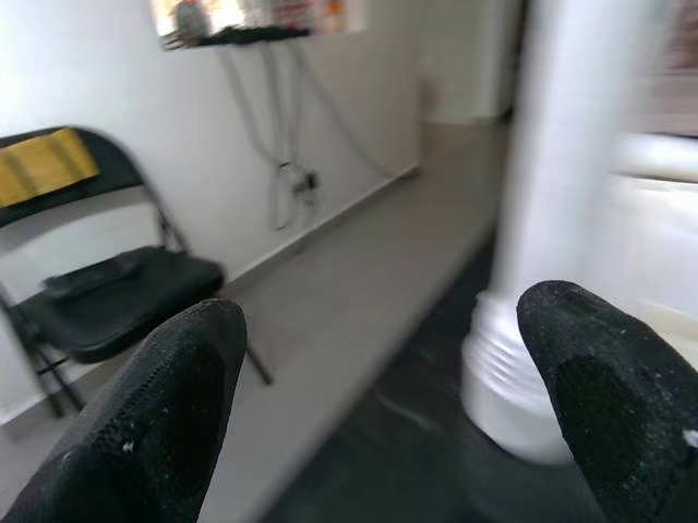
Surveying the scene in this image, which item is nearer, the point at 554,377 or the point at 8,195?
the point at 554,377

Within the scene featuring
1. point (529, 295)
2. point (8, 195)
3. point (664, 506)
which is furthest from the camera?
point (8, 195)

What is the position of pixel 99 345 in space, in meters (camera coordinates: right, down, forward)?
(-0.475, 0.165, 0.835)

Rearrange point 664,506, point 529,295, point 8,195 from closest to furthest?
point 664,506
point 529,295
point 8,195

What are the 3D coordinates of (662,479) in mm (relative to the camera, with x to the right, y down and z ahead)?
(43, 31, 62)

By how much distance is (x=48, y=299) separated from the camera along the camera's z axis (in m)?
0.94

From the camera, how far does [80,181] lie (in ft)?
3.26

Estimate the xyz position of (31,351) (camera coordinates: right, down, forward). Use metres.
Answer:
(-0.725, 0.210, 0.999)

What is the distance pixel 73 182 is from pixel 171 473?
3.635 feet

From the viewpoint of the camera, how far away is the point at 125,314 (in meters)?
0.89

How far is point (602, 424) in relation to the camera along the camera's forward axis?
0.07m

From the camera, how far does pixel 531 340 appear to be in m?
0.09

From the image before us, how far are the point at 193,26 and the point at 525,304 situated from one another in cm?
138.6

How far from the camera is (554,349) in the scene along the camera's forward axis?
84 millimetres

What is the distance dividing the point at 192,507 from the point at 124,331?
0.89 meters

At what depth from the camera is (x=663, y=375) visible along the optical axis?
6.4 centimetres

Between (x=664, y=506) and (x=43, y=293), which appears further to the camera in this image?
(x=43, y=293)

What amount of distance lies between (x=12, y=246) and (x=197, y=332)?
45.01 inches

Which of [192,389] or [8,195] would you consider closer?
[192,389]

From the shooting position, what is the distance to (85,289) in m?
0.95

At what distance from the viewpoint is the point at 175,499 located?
0.07 meters

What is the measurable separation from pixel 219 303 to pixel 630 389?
0.252ft
